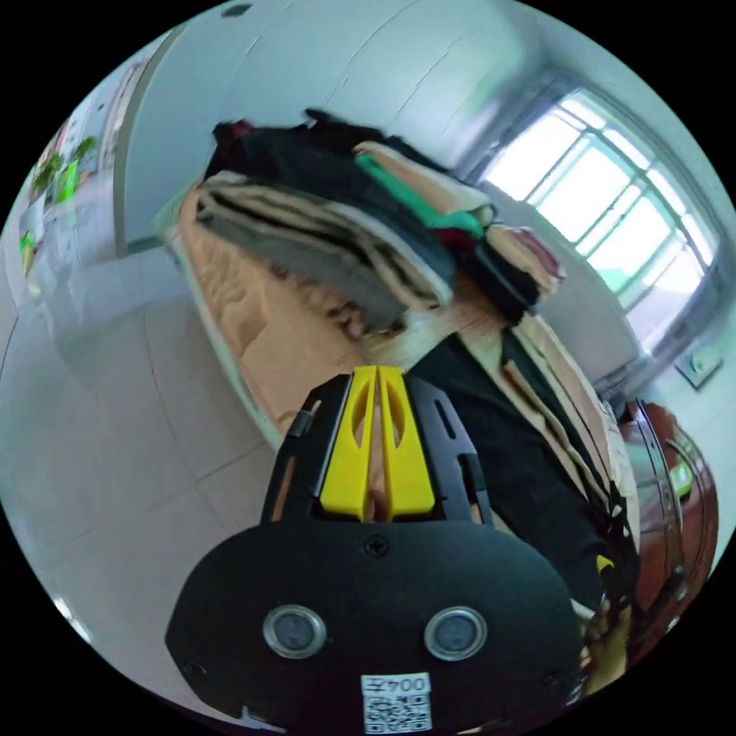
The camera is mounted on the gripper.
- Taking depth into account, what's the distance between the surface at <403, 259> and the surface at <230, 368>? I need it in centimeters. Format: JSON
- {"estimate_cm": 39.5}
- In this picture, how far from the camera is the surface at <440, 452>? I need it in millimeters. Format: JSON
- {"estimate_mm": 75}
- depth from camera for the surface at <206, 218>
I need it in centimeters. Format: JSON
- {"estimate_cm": 28.7}
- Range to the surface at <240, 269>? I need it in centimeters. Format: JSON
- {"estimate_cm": 35.8}
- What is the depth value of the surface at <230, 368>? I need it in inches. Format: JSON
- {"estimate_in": 16.6}
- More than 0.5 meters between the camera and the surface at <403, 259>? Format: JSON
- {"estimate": false}
